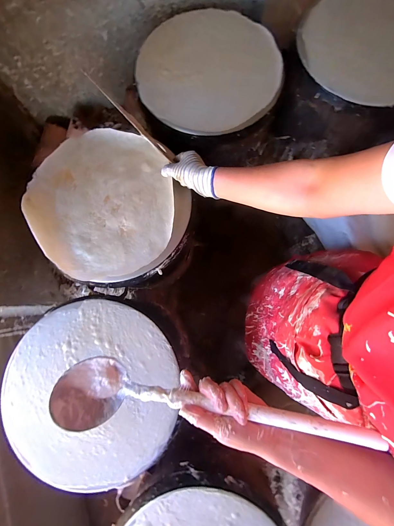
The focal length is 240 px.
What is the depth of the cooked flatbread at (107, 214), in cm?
56.0
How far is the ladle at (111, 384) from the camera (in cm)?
31.3
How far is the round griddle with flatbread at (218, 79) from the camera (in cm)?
61.2
